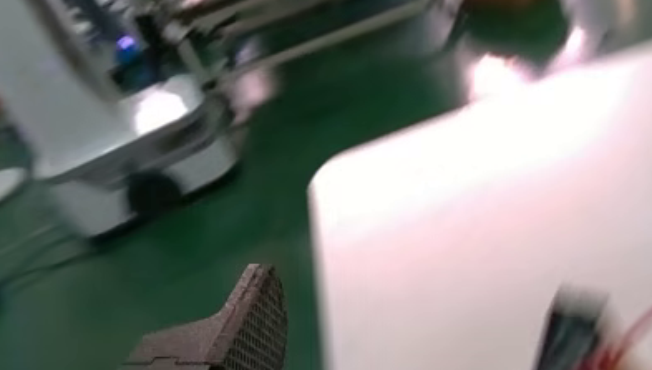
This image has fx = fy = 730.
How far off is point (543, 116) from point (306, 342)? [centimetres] 138.6 cm
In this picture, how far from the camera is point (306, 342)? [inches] 86.2 in
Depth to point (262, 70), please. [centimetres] 416.9 cm
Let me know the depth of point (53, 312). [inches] 116.2 in
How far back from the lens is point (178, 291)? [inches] 106.9 in
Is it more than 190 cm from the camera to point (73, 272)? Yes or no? yes
